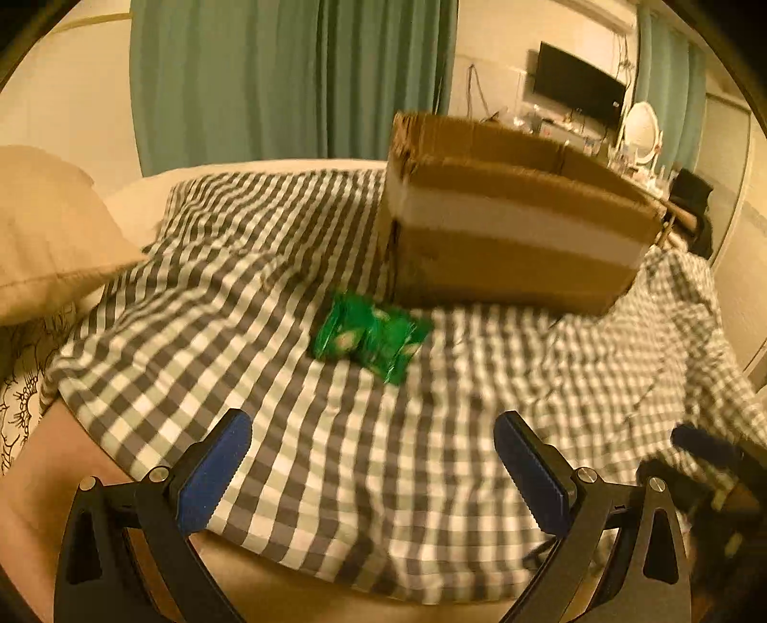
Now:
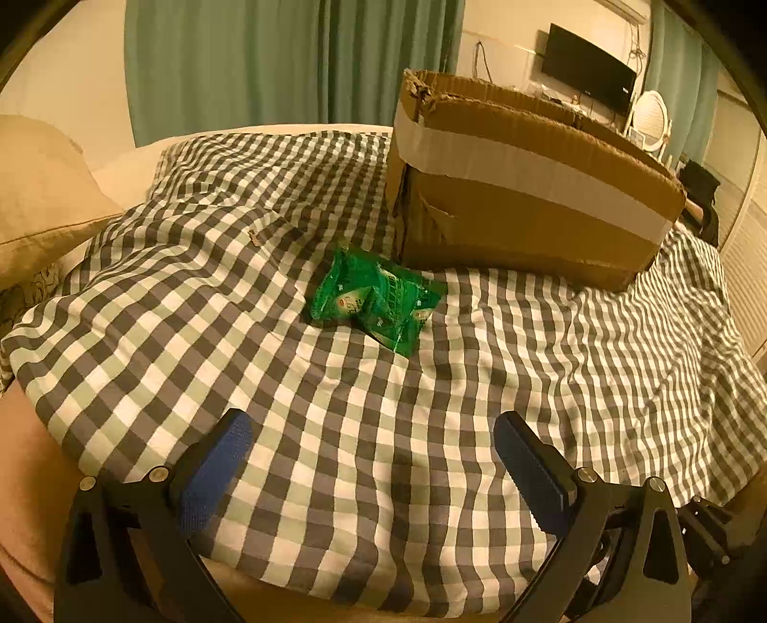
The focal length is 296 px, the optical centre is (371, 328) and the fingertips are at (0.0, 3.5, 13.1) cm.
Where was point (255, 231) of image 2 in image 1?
[265, 276]
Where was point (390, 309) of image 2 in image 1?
[383, 346]
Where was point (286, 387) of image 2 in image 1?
[296, 414]
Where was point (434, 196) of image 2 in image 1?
[418, 245]
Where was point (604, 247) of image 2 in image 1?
[580, 277]
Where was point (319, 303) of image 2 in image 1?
[321, 342]
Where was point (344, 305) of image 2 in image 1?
[343, 344]
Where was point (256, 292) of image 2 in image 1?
[268, 332]
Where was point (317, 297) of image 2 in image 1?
[319, 337]
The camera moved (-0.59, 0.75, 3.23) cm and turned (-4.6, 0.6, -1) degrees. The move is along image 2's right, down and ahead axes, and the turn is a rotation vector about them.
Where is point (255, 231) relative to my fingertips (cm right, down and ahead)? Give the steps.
In image 1: (265, 276)
Lens distortion: too large to triangulate
Estimated depth: about 19.2 cm
Right of the camera: about -8.3 cm
Down from the camera: about -6.9 cm
From the fingertips = (right, down, depth) - fingertips = (-8.3, -6.9, 19.2) - (0.0, 3.5, 13.1) = (-8.3, -10.4, 6.1) cm
If I closed now, would that point be between the fingertips? no
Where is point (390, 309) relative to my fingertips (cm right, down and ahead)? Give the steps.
In image 1: (383, 346)
Lens distortion: small
With the camera's turn undone = (383, 346) rotated by (4.6, -0.6, 1) degrees = (380, 322)
Shift in y = 322 - 309 = 13 px
Pixels from centre = 322 - 328 = -6 px
Depth = (focal length * move down - pixels from centre * move ahead) / shift = (296 * 0.75 - (-6) * 3.23) / 13 = (222 - (-19.38)) / 13 = 241.38 / 13 = 18.6 cm
Right of the camera = (x - centre x) * depth / focal length = (390 - 371) * 18.6 / 296 = 1.2 cm
Down from the camera = (y - centre y) * depth / focal length = (309 - 328) * 18.6 / 296 = -1.2 cm
From the fingertips = (right, down, depth) - fingertips = (1.2, -1.2, 18.6) - (0.0, 3.5, 13.1) = (1.2, -4.7, 5.5) cm
If I closed now, would that point be between the fingertips? no
